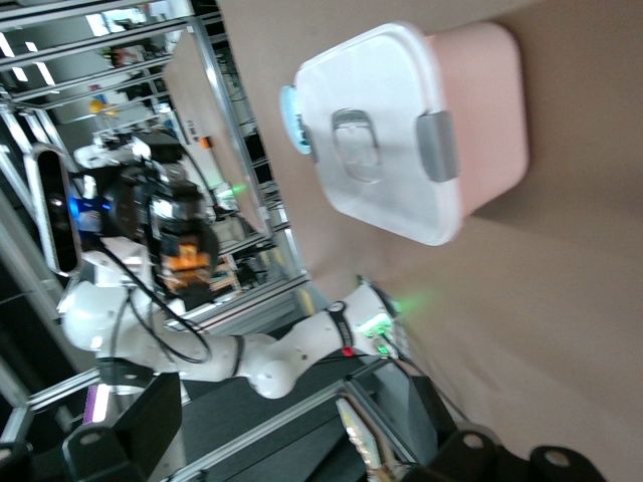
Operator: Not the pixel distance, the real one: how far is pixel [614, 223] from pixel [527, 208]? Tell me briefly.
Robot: They're about 0.105 m apart.
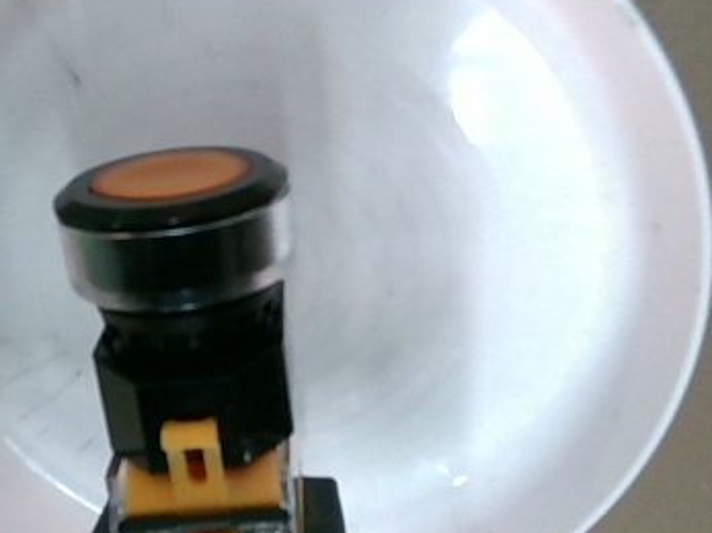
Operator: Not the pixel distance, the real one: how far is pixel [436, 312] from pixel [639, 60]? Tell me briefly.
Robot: They're about 0.067 m apart.
